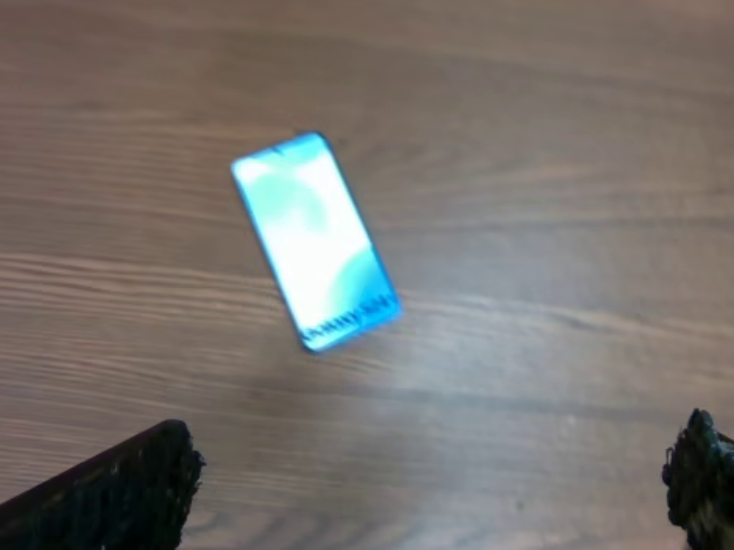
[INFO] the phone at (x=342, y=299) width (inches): 2.8
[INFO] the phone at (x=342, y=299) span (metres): 0.157
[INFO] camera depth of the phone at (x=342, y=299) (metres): 0.367
